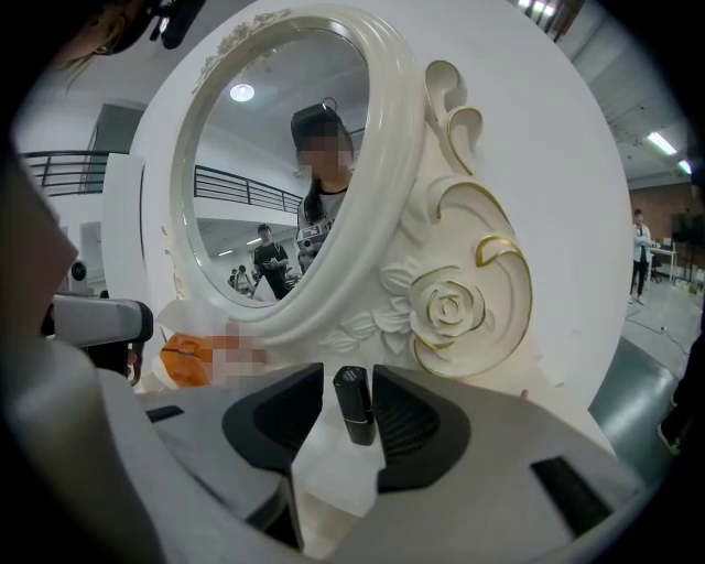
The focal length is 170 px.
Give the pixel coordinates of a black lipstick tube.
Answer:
[353,403]

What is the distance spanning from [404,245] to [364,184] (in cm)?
5.9

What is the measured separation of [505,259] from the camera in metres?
0.11

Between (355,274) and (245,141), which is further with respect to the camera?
(245,141)

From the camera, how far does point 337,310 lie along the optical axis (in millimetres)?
157

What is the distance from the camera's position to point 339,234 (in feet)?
0.44

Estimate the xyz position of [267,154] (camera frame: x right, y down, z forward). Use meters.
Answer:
(-2.389, -3.454, 3.662)

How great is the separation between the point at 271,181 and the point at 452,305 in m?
5.55

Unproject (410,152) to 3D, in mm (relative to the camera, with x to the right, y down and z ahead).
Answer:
(44, -98, 106)

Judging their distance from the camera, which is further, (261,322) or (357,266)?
(261,322)

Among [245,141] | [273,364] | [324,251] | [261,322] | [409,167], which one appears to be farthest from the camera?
[245,141]

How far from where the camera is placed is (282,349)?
0.21 meters

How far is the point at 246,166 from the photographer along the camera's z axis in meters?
3.38

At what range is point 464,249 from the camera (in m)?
0.12

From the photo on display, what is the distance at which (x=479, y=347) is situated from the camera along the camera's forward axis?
0.12 m

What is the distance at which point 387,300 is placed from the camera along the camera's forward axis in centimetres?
14.8

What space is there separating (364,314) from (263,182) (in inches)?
210.53

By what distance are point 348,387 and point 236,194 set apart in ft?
16.94
